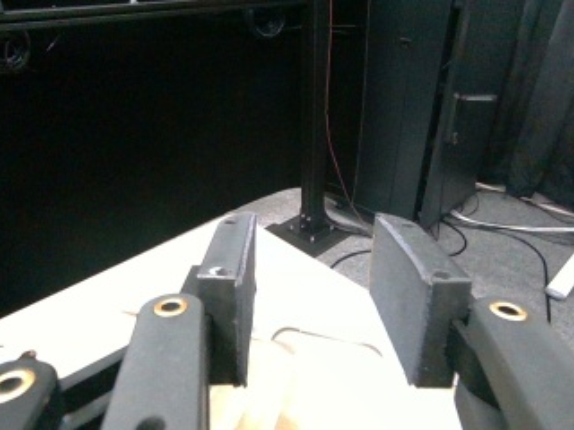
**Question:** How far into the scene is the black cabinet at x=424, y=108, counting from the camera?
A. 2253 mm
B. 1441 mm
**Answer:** B

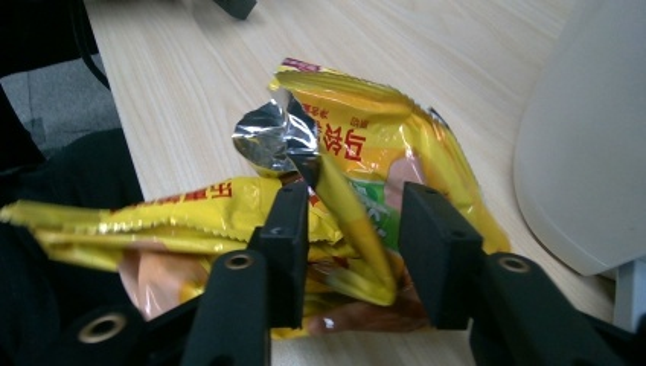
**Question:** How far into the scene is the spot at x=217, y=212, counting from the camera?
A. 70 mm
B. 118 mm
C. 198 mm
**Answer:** B

